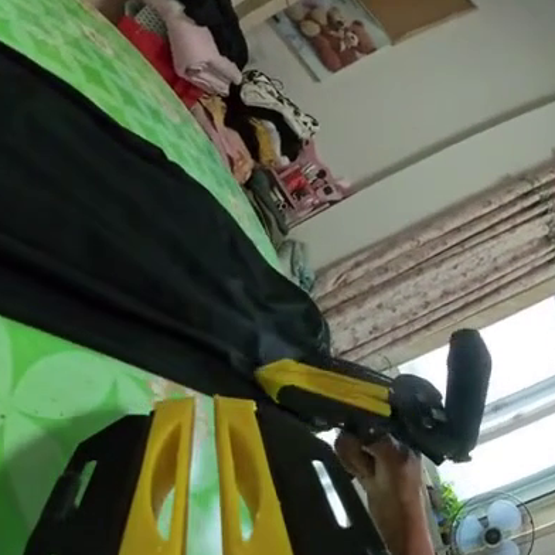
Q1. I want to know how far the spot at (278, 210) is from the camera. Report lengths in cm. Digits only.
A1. 200.9

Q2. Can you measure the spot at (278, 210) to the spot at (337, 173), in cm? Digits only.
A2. 43.3

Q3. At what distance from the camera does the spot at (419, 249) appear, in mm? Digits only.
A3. 1923

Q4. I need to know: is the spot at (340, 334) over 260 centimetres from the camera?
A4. Nope.

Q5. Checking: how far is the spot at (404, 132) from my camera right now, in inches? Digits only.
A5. 81.9

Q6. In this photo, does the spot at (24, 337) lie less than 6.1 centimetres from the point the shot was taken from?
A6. Nope.

